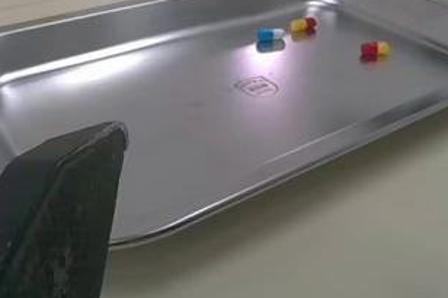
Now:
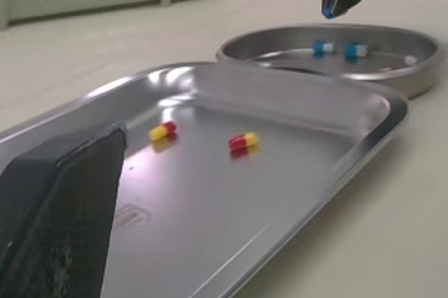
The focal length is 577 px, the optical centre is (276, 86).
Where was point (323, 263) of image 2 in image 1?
[422, 163]
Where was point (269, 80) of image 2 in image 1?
[413, 0]
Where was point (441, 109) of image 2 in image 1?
out of view
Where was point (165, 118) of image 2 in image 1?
[307, 14]
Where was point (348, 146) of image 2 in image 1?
out of view
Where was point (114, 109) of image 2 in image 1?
out of view
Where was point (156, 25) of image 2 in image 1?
out of view
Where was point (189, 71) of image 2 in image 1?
out of view
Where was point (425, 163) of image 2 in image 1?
out of view
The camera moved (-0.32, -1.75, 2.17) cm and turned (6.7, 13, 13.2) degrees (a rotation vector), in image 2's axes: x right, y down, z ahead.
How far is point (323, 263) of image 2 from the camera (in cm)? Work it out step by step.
Same point in image 1: (422, 163)
Lens distortion: small
Corrected for the turn = (422, 163) rotated by (-6.7, -13, -13.2) degrees = (312, 209)
Shift in y = 209 - 263 = -54 px
Pixels from centre = 209 - 86 = 123 px
Depth = (focal length * move down - pixels from centre * move ahead) / shift = (577 * (-1.75) - 123 * 2.17) / (-54) = (-1009.75 - 266.91) / (-54) = -1276.66 / (-54) = 23.6 cm
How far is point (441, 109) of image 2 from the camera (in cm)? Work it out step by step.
Same point in image 1: out of view, so can't triangulate
Depth: about 35.2 cm
